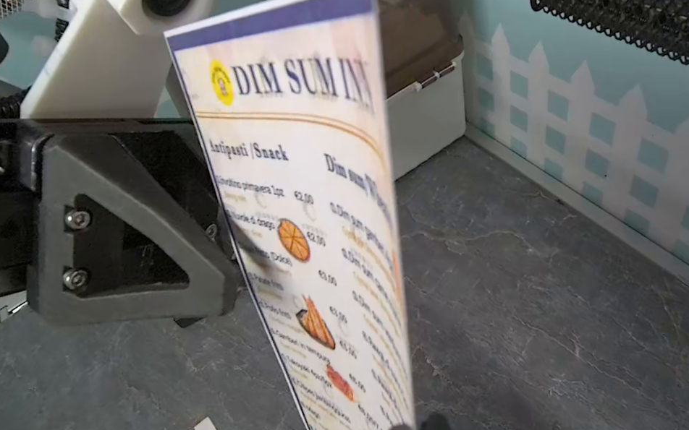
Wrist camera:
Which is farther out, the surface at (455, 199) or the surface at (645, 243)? The surface at (455, 199)
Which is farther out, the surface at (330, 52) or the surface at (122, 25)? The surface at (122, 25)
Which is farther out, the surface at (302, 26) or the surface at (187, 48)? The surface at (187, 48)
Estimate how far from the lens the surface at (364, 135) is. 9.2 cm
